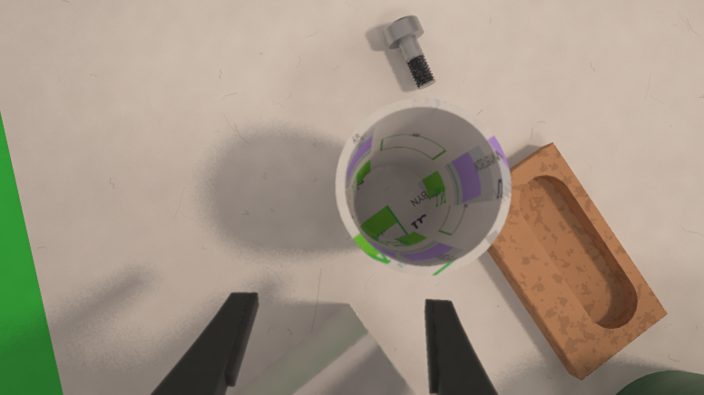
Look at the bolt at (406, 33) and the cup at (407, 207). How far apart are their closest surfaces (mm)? 28
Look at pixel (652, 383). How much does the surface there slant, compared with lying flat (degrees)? 84
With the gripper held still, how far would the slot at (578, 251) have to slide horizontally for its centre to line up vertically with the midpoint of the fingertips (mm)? 95
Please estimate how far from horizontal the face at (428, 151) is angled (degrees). 81
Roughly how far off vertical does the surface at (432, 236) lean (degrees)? 9
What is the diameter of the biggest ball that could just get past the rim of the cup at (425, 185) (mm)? 44
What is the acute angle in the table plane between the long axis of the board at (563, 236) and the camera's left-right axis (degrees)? 57
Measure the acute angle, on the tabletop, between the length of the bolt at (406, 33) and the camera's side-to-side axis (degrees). 66
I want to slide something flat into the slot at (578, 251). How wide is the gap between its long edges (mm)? 22
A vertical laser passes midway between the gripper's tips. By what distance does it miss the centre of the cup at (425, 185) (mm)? 38
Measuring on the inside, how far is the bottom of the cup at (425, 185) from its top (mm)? 64
